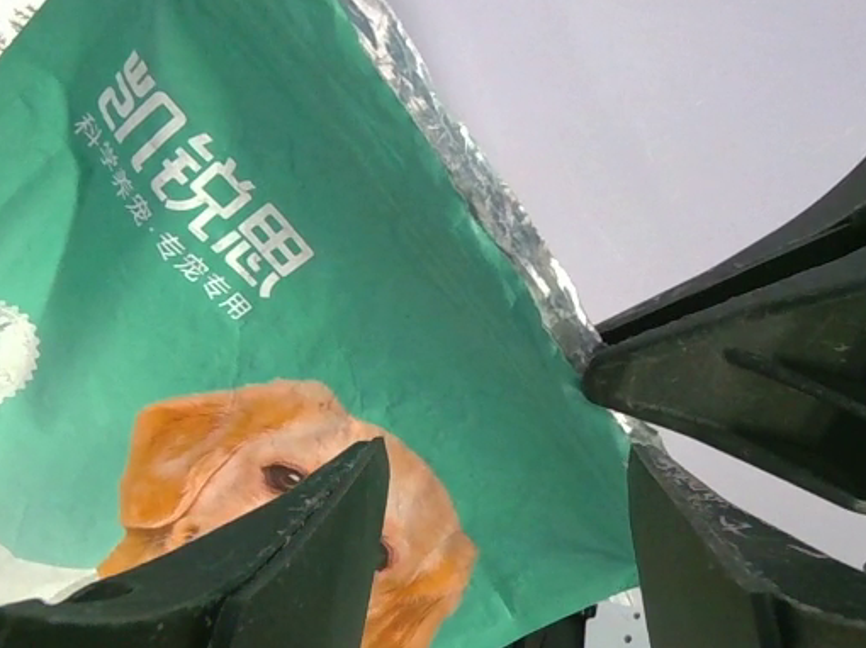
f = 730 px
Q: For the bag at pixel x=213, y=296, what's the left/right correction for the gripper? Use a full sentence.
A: To be in line with the bag at pixel x=213, y=296, the fingertips should slide 7.6 centimetres to the left.
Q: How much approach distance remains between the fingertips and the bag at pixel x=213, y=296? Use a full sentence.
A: The bag at pixel x=213, y=296 lies ahead of the gripper tips, along the gripper axis, by 5.3 centimetres.
